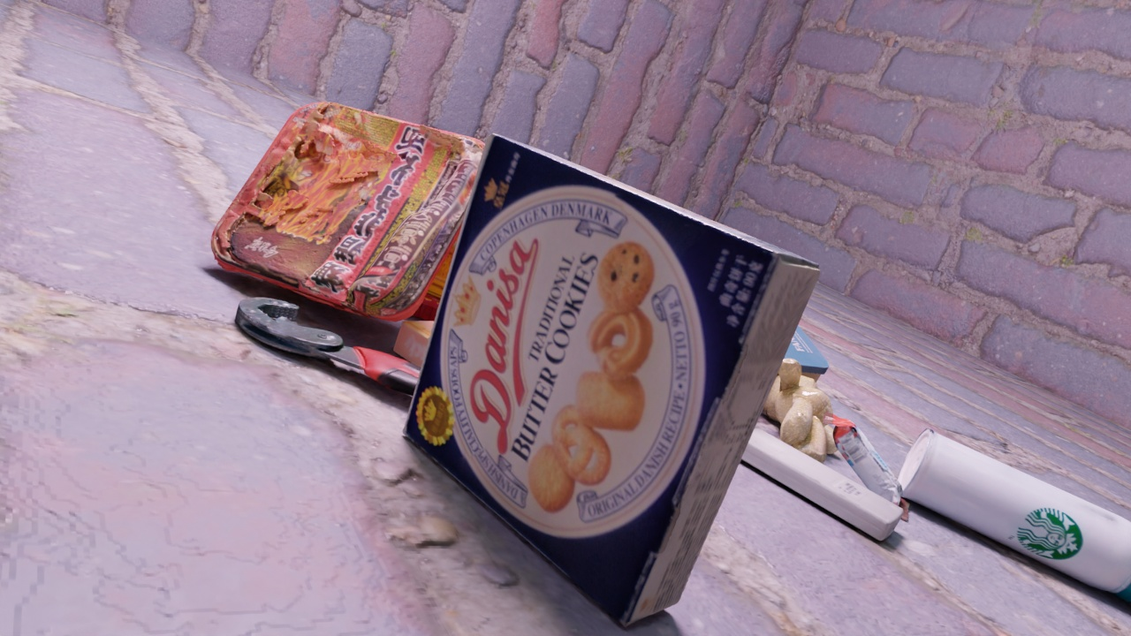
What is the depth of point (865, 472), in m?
0.683
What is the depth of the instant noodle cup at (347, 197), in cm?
62.8
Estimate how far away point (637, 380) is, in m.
0.384
